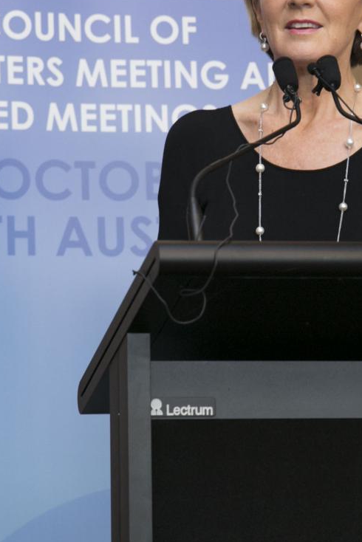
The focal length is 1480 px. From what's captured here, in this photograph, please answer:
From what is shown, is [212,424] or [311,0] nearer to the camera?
[212,424]

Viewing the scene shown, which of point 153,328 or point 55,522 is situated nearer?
point 153,328

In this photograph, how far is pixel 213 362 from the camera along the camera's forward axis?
160 centimetres

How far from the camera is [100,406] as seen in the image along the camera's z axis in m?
2.05

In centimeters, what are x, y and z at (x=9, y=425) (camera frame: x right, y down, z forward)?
(-34, 31, 302)

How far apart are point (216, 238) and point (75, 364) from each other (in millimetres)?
996

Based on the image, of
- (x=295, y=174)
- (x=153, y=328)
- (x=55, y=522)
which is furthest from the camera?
(x=55, y=522)

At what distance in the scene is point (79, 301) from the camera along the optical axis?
122 inches

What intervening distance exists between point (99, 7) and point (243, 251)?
1.84m

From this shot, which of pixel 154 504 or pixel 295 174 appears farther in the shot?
pixel 295 174

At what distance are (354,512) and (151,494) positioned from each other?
220mm

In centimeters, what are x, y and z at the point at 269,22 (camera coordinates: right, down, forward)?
(14, -39, 233)

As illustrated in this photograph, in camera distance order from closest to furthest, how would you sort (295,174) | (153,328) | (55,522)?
(153,328), (295,174), (55,522)

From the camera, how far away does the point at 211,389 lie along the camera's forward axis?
1596 mm

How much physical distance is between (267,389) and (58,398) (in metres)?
1.49

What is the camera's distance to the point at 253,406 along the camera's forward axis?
1604 mm

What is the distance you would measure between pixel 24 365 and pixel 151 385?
1490 millimetres

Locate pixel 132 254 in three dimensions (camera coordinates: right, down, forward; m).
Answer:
(-0.10, -0.04, 3.12)

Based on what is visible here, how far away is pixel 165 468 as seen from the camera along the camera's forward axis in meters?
1.59

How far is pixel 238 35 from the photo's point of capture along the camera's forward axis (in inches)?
127

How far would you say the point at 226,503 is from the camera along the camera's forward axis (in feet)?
5.21

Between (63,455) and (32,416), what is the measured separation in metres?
0.10

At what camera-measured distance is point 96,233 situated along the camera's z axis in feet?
10.2
